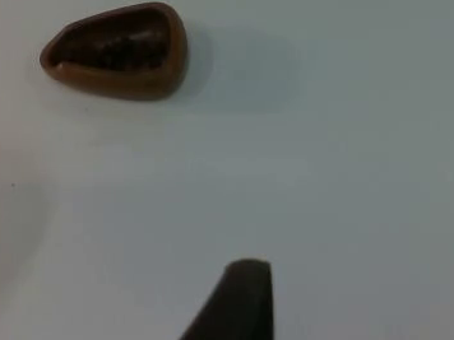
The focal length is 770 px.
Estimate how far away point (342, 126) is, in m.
0.49
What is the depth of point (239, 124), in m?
0.49
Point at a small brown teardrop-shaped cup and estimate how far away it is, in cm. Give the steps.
Pixel: (126, 54)
Endpoints: (42, 51), (186, 51)
Size in pixels = 186 - 42 = 144 px
Real size ≈ 9.3 cm
Depth = focal length * real size / size in pixels = 770 * 9.3 / 144 = 49.7 cm
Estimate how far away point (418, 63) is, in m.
0.52
